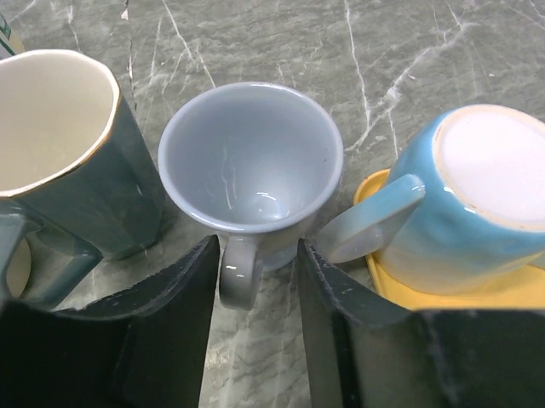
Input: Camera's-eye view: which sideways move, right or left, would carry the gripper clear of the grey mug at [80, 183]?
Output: right
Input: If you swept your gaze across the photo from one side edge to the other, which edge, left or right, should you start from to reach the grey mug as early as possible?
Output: left
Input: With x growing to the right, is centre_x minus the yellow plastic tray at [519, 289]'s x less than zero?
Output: yes
